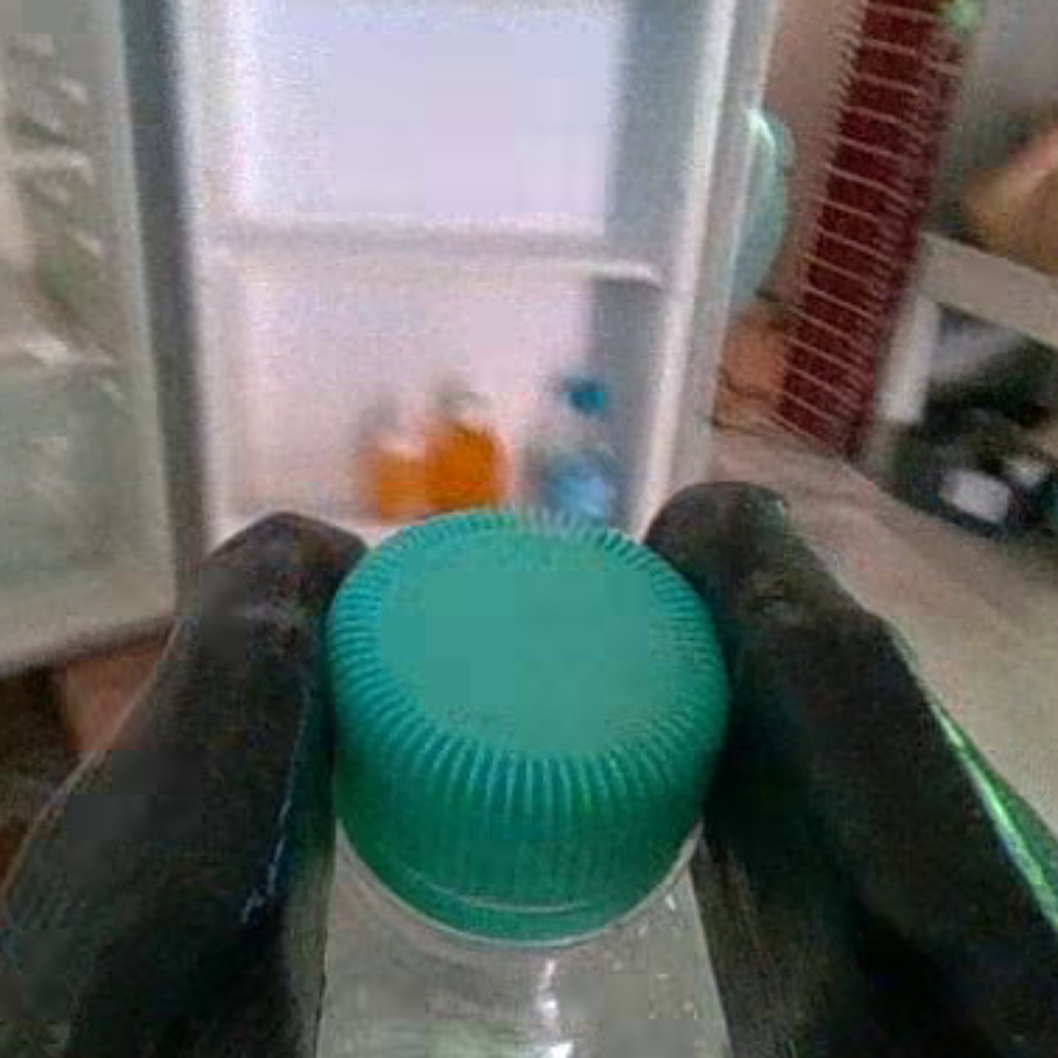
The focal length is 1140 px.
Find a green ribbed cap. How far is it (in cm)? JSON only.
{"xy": [527, 673], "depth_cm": 8.1}
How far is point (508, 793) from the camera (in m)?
0.074
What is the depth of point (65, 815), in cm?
6.6
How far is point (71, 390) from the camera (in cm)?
87.7
